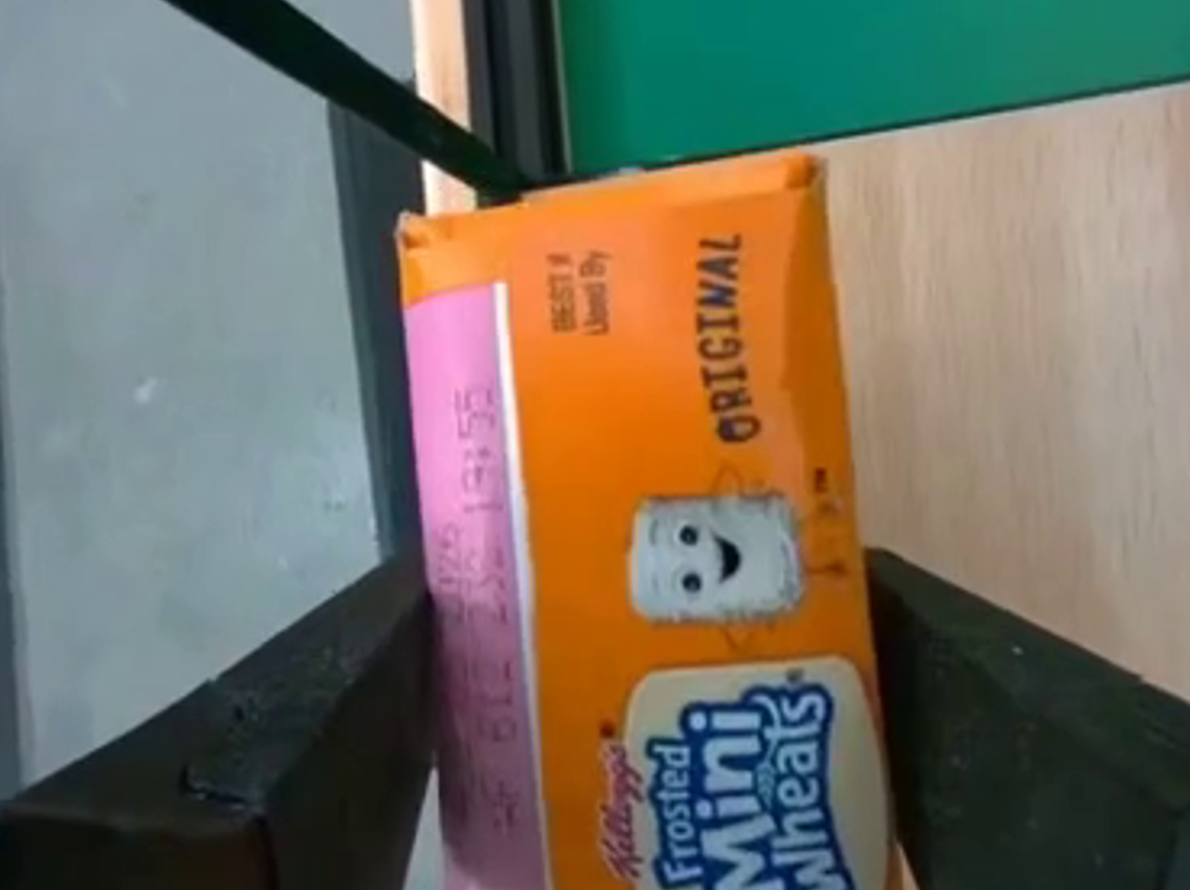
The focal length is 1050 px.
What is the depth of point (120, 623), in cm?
130.6
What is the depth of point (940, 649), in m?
0.083
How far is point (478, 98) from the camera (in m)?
0.266
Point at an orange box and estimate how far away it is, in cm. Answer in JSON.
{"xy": [665, 836], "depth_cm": 8.4}
